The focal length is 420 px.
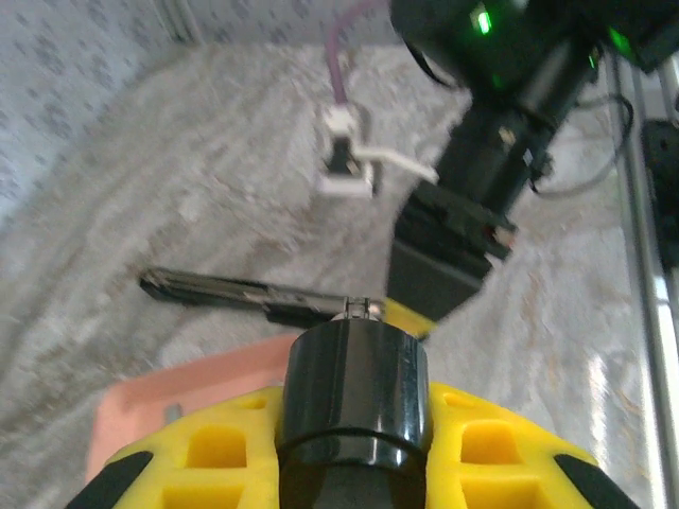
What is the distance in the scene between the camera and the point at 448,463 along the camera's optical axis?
2.37 inches

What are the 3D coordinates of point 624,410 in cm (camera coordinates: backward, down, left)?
(-31.8, 12.1, -21.6)

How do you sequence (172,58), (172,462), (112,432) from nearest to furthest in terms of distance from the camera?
(172,462) → (112,432) → (172,58)

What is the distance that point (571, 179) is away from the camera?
0.451m

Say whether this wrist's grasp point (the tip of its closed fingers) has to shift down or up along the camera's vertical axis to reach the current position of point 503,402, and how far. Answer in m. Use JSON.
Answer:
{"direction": "down", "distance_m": 0.084}

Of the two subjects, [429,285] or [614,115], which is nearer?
[429,285]

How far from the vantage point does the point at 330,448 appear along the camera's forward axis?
0.205 feet

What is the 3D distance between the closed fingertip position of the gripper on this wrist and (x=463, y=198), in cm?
15.3

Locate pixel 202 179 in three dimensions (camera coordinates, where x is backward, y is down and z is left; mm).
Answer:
(-526, -96, 181)

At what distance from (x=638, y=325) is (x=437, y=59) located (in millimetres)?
302

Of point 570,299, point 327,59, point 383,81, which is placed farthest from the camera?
point 327,59

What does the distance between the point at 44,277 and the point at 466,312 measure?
464 mm

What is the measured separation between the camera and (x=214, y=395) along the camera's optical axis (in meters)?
0.366

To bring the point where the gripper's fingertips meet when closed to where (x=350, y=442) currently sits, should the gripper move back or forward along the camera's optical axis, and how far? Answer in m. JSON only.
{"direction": "back", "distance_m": 0.029}

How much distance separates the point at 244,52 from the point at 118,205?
1.123ft

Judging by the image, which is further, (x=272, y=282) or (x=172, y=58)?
(x=172, y=58)

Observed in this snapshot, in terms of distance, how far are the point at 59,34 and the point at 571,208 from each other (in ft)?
2.288

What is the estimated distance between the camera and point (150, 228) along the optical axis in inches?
19.34

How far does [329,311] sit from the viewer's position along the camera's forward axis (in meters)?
0.372

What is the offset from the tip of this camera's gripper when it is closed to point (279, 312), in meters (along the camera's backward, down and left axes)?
(-0.293, 0.018, 0.062)

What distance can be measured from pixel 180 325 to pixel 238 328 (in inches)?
2.39

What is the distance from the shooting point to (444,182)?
0.246 m

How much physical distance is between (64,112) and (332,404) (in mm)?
702

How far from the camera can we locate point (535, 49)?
0.661 feet

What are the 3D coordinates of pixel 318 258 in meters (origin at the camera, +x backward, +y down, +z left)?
(-0.436, 0.003, 0.027)

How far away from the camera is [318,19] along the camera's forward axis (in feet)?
2.325

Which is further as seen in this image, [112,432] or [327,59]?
[327,59]
